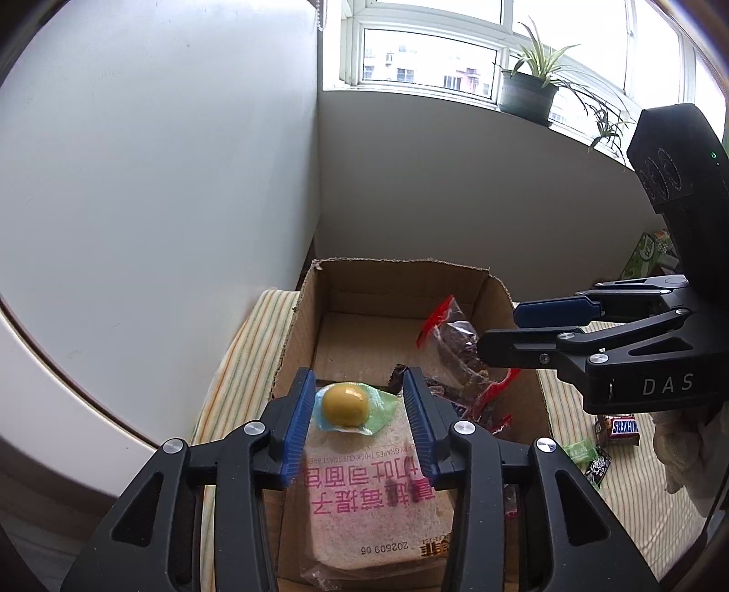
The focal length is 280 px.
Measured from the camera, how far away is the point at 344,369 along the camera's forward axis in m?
0.23

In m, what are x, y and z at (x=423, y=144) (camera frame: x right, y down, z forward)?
(0.140, -0.350, 0.537)

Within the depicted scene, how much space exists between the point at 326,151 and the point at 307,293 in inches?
18.90

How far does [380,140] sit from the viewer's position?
0.54 meters

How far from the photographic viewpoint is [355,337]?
250 millimetres

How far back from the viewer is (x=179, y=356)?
162 millimetres

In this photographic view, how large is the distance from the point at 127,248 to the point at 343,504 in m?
0.17

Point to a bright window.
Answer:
(428, 54)

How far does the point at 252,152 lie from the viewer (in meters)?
0.25

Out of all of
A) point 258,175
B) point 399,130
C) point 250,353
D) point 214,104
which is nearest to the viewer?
point 214,104

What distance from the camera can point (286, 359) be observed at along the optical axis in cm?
17.1

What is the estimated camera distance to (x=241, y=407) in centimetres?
19.8

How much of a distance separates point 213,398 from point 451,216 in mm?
649

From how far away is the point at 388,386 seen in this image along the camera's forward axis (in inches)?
8.48

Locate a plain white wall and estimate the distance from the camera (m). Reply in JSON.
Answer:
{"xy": [160, 150], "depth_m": 0.116}

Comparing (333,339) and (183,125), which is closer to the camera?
(183,125)

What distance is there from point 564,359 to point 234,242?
0.26m

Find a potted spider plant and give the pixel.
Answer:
(531, 87)

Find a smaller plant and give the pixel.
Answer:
[606,125]

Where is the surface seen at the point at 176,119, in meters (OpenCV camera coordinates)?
(-0.116, -0.116, 0.120)

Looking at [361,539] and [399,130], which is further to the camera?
[399,130]
